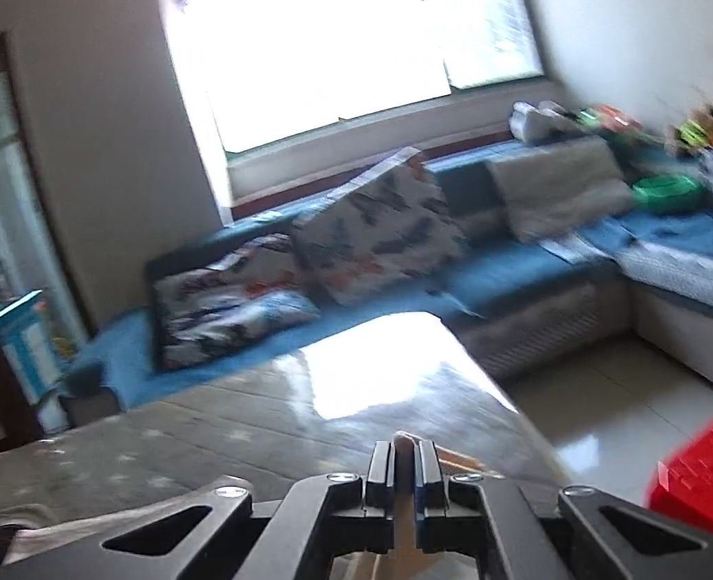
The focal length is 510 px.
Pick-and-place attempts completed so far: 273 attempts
Input: Which is the more faraway one, pixel (252, 467) or pixel (694, 187)?
Output: pixel (694, 187)
Input: how far is it pixel (694, 187) to the blue corner sofa at (539, 267)
Give it in feet.
Output: 2.5
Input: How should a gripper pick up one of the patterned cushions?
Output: Pinch it gently by a corner or edge and lift slowly so the fabric doesn't snag.
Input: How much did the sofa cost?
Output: Can't tell from the photo
Input: how far away is the blue corner sofa at (539, 267) from the camera in this shot
Give it in feet.
Output: 5.5
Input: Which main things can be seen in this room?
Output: Sofa, cushions, table, window, gripper
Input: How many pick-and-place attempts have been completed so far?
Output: So far, 273 attempts have been completed.
Input: How far is it from pixel (598, 456) over to pixel (482, 405) (feet)?
Output: 3.2
